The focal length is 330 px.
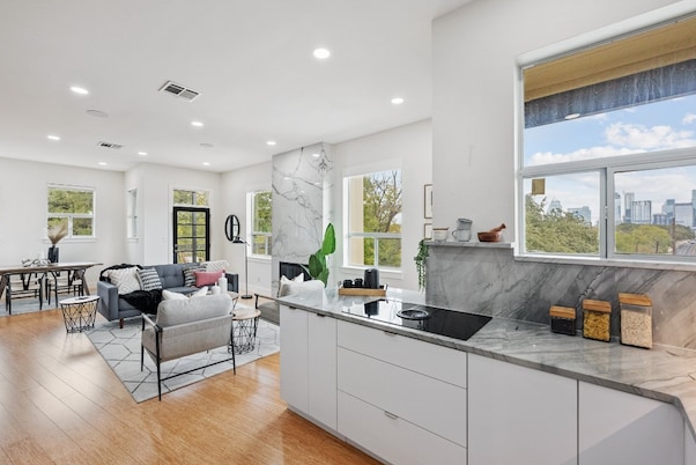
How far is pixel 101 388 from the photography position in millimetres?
2931

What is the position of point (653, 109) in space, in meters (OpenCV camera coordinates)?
(1.53, -0.62, 1.65)

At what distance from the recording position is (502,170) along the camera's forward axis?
6.52 feet

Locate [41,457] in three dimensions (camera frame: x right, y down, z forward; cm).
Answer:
(-194, 142, 203)

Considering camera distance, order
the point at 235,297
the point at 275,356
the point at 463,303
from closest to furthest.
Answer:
the point at 463,303 → the point at 275,356 → the point at 235,297

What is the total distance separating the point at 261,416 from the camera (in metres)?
2.50

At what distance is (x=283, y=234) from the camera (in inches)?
242

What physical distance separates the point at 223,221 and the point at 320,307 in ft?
22.8

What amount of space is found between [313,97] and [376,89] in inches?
28.3

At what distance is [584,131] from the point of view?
1843mm

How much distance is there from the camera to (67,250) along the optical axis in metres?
7.34

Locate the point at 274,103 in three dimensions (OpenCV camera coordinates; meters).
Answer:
(-0.87, -1.52, 3.83)

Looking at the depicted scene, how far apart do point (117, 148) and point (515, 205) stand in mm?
6620

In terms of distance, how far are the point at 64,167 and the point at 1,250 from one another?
2.08 m

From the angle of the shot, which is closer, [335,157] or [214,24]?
[214,24]

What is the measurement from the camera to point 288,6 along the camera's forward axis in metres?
2.19

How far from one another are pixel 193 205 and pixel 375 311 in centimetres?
727

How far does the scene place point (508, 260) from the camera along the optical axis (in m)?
1.96

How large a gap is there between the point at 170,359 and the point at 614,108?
12.0 feet

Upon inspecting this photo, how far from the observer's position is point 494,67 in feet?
6.61

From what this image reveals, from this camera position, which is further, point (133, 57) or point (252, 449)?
point (133, 57)

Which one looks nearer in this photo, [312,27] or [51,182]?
[312,27]

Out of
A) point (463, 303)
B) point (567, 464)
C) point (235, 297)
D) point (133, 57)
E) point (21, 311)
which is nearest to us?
point (567, 464)
